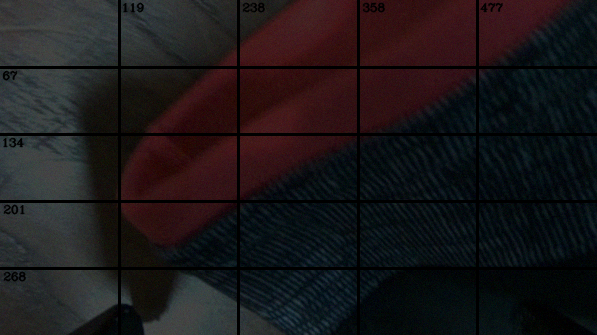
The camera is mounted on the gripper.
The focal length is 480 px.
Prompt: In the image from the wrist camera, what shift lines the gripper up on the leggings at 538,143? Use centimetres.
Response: right 3.0 / up 4.6

